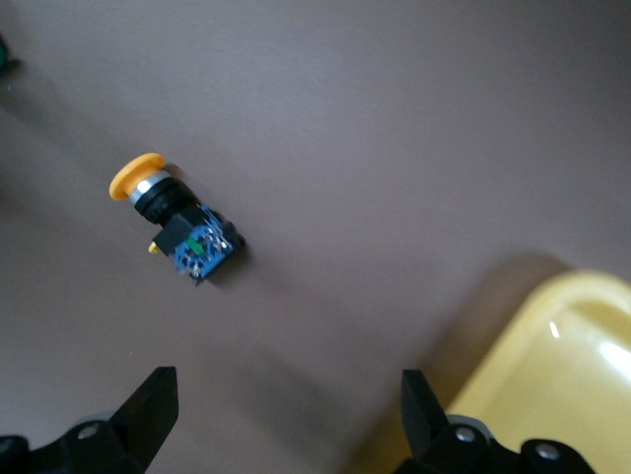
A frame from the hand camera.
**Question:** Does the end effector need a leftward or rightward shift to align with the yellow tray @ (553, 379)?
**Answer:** Right.

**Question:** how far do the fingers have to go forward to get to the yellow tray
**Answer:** ~73 mm.

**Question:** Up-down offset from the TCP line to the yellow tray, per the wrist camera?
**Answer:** Down: 40 mm.

